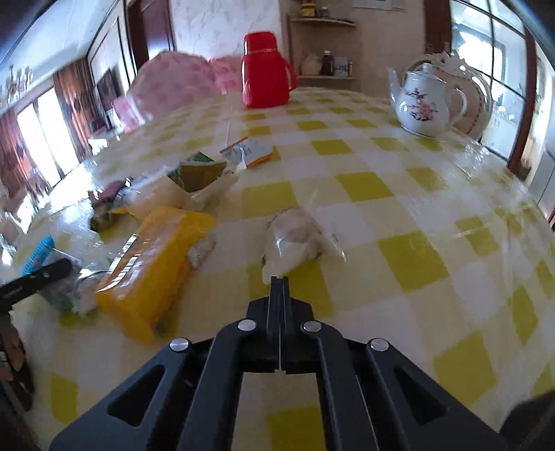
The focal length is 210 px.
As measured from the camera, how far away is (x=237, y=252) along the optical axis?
17.6 centimetres

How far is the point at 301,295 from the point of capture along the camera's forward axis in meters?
0.14

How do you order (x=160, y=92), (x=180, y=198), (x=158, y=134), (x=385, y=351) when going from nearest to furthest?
1. (x=385, y=351)
2. (x=180, y=198)
3. (x=158, y=134)
4. (x=160, y=92)

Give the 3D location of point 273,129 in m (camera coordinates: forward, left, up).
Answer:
(0.376, 0.009, 0.191)

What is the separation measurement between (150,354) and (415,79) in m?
0.56

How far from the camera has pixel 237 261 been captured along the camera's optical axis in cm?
17.0

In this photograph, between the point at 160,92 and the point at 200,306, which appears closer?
the point at 200,306

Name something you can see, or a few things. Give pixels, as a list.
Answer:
- clear bag (298,239)

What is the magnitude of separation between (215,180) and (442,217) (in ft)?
0.79

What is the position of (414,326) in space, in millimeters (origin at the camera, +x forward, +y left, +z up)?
(115, -94, -67)

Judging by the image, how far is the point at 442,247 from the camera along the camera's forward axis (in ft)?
0.52

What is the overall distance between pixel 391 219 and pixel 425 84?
13.12 inches

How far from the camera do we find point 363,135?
34.0 centimetres

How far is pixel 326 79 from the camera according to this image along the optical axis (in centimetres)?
97.6

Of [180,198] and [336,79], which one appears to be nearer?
[180,198]

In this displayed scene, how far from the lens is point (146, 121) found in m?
0.67

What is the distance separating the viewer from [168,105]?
0.91 metres

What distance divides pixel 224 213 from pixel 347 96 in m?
0.66
